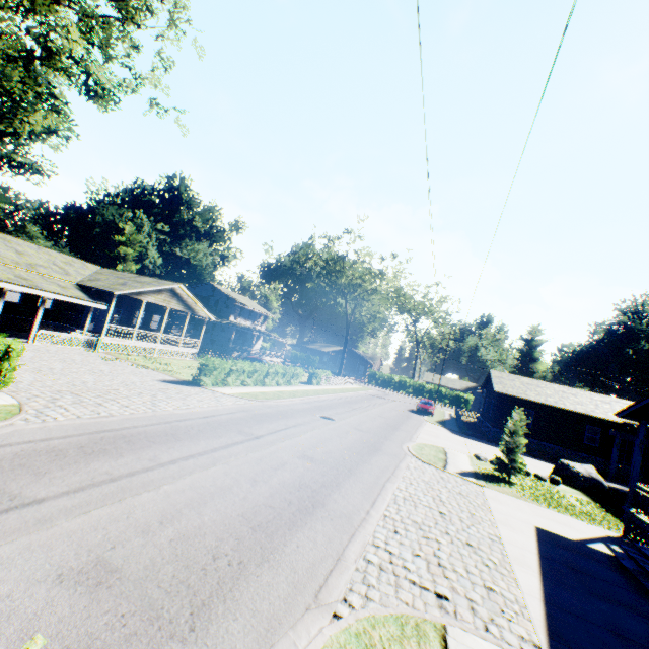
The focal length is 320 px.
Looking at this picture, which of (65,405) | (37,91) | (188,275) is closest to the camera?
(65,405)

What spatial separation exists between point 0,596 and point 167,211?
65.4 metres

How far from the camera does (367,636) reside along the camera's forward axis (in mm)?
4766

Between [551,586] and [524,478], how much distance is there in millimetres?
11863

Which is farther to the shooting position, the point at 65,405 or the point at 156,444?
the point at 65,405

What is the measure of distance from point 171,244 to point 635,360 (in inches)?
3487

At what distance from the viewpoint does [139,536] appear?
575 cm

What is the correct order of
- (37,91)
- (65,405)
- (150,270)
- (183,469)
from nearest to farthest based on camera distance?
(183,469) < (65,405) < (37,91) < (150,270)

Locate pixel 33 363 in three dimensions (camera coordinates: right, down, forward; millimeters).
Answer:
(-14108, 1896, 15758)

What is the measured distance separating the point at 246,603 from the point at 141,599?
1.48 m

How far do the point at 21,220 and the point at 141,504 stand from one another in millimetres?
93982

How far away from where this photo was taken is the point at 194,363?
3050 cm

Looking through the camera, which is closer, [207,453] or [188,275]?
[207,453]

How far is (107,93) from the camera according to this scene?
47.2 feet

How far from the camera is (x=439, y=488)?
12344mm

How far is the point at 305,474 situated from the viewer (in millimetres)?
10539

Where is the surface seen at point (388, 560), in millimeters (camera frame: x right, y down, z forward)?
(1369, 5012, 6898)

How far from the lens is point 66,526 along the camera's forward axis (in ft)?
18.2

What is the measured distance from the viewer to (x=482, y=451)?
22750mm

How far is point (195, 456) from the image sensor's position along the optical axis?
9.70 m

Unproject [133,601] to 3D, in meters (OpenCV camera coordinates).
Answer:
(-2.64, 3.83, 4.48)

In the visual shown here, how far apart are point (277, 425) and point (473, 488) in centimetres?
899

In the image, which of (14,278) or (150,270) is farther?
(150,270)
